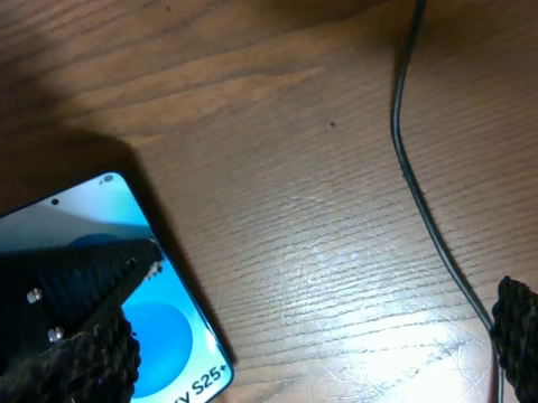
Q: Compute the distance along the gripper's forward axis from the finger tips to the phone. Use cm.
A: 11.1 cm
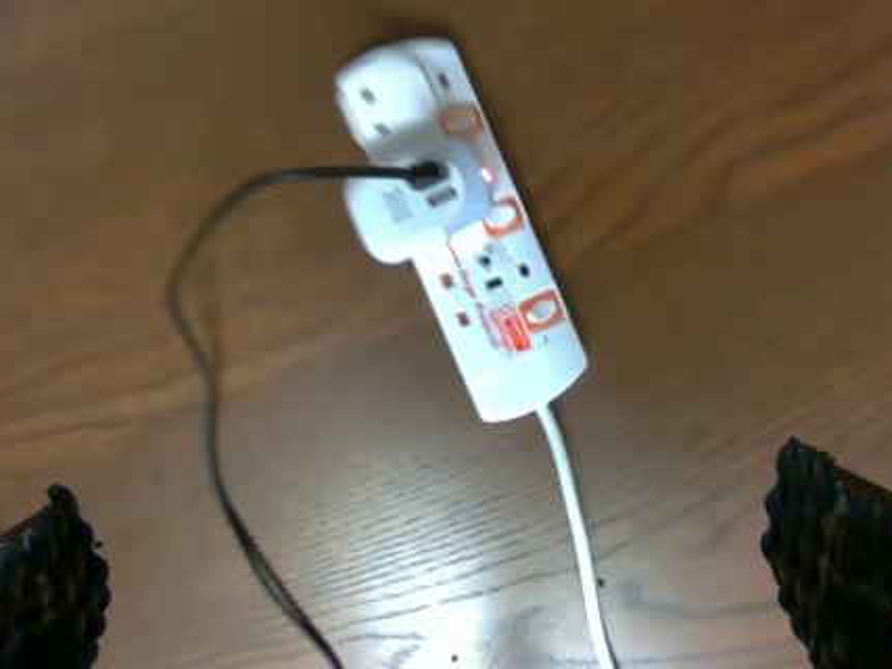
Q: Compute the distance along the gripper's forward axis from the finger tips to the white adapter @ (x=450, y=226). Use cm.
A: 24.0 cm
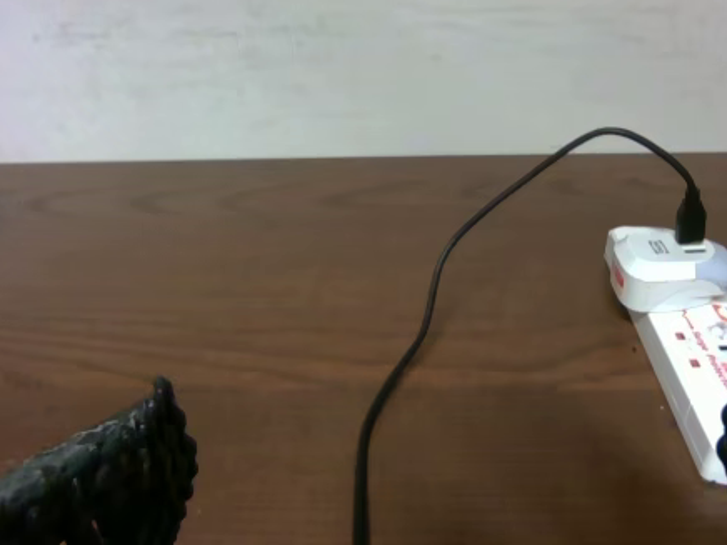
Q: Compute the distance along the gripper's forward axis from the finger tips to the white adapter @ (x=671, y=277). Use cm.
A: 21.3 cm
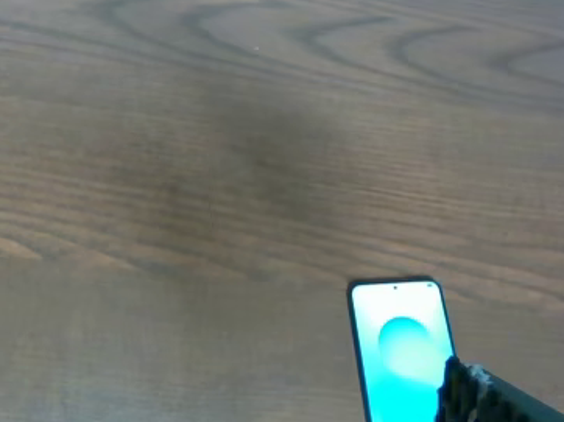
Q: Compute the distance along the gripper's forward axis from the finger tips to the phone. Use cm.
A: 22.9 cm
